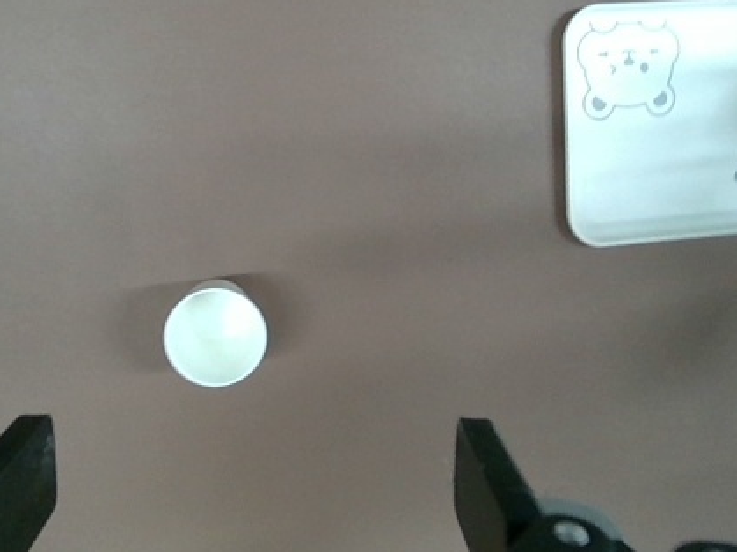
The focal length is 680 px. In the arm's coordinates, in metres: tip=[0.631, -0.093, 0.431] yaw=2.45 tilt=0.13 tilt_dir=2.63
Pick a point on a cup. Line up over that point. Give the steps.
Cup: pixel (215, 334)
Going straight down, the gripper lands at: (221, 238)
Offset right in the image ≈ -0.008 m
Offset up in the image ≈ -0.070 m
Image right, in the arm's axes = (cos(yaw), sin(yaw)) = (cos(2.45), sin(2.45)) = (-0.770, 0.638)
Image up, in the arm's axes = (-sin(yaw), cos(yaw)) = (-0.638, -0.770)
Move = offset right × image right + offset up × image up = -0.008 × (-0.770, 0.638) + (-0.070) × (-0.638, -0.770) = (0.051, 0.049) m
New position = tip + move = (0.631, -0.093) + (0.051, 0.049) = (0.682, -0.044) m
Length of the move = √(0.051² + 0.049²) = 0.071 m
Lined up before moving (within 0.02 m)? 0.071 ≥ 0.02, so no
